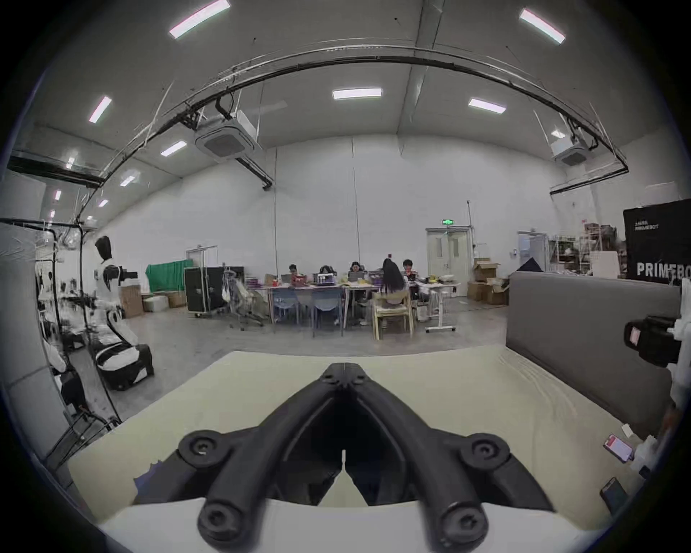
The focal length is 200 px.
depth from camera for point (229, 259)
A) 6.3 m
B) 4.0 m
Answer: A
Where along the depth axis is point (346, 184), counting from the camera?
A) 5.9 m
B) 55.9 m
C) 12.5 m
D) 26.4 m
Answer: A
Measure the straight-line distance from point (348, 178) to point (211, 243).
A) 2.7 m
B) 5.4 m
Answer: B
